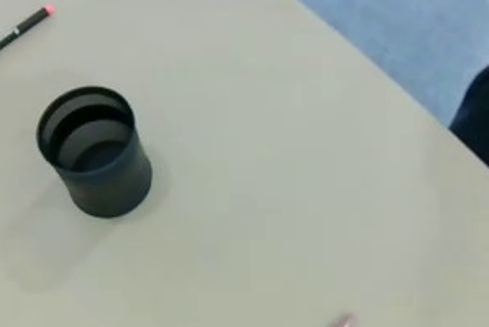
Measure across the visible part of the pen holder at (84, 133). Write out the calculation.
True span ≈ 11.9 cm
Opposite edges: (62, 94), (135, 206)
Span in the image = √((135 − 62)² + (206 − 94)²) = 134 px
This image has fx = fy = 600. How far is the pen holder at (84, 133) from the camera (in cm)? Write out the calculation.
Depth = focal length × true span ÷ span in the image = 600 × 11.9 ÷ 134 = 53.3 cm
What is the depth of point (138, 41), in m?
0.624
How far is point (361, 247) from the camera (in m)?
0.523
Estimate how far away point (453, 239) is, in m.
0.519
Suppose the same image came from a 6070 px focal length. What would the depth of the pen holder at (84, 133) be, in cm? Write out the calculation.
Depth = focal length × true span ÷ span in the image = 6070 × 11.9 ÷ 134 = 539.1 cm
